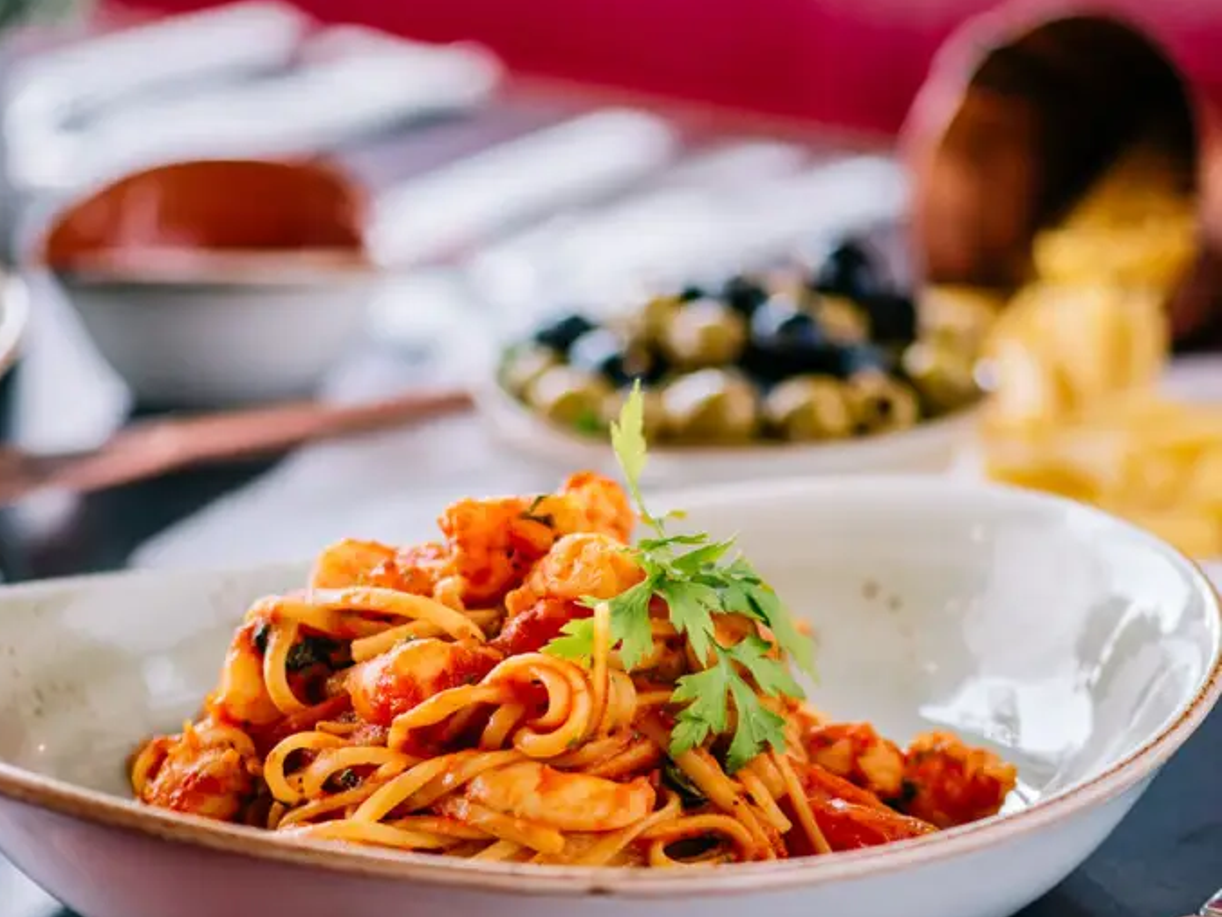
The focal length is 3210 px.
distance from point (587, 215) to the copper handled utensil at (152, 455), in centimetres? No need to be exact. Tell me briefly.
Close to 37 cm.
Range to the copper handled utensil at (152, 455), in centimetres? No need to be exact. Tell me briefly.
Maybe 87 cm.
The linguine pasta at (542, 713) from the white ceramic bowl at (739, 459), distance, in centimetres? No need to be exact. Tell me briefly.
Roughly 26 cm.
Which is further off, the parsley garnish or the white ceramic bowl at (739, 459)? Tell me briefly.
The white ceramic bowl is deeper.
